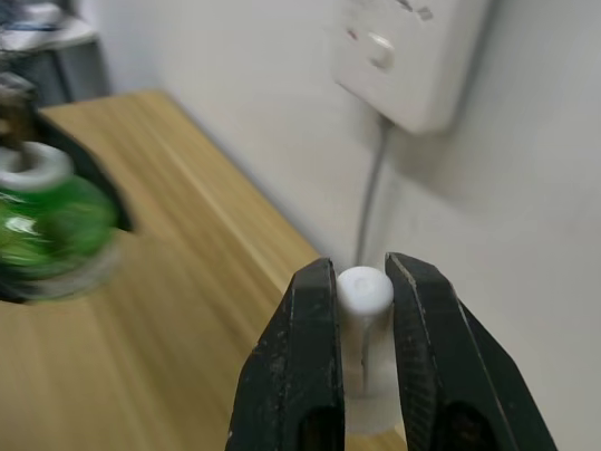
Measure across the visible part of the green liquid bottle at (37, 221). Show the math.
Real size ~ 3.8 cm
Endpoints: (0, 258), (82, 179)
Size in the image = sqrt((82 - 0)**2 + (258 - 179)**2) = 114 px
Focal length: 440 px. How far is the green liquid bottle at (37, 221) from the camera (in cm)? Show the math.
Depth = focal length * real size / size in the image = 440 * 3.8 / 114 = 14.7 cm
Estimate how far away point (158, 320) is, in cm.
35.9
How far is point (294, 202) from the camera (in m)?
0.46
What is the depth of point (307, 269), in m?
0.09
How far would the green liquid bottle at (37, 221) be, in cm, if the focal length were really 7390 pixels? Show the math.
Depth = focal length * real size / size in the image = 7390 * 3.8 / 114 = 246.3 cm
